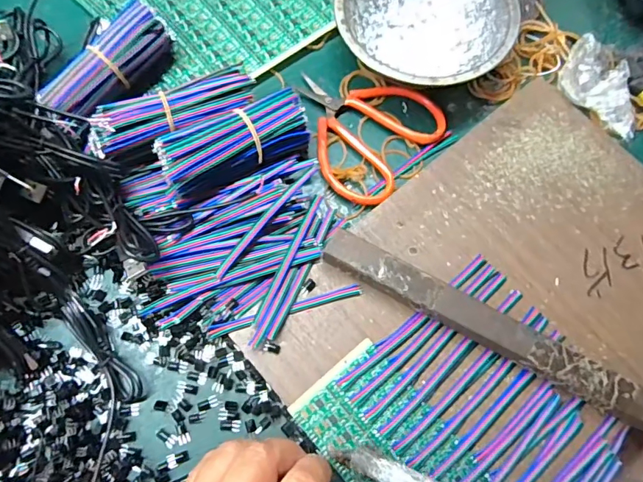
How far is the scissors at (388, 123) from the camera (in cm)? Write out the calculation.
Edge pixels: (315, 137), (445, 137)
True span parallel to the image plane ≈ 9.5 cm
Span in pixels = 445 - 315 = 130 px
Focal length ≈ 460 px
Distance = focal length × true span / span in pixels = 460 × 9.5 / 130 = 33.6 cm
